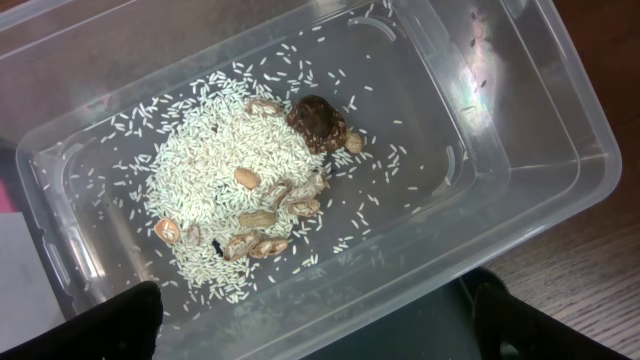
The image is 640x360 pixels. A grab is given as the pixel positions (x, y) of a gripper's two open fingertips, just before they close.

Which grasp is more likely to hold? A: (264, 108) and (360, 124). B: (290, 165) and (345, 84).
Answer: B

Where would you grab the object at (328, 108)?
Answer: [[296, 146], [338, 100]]

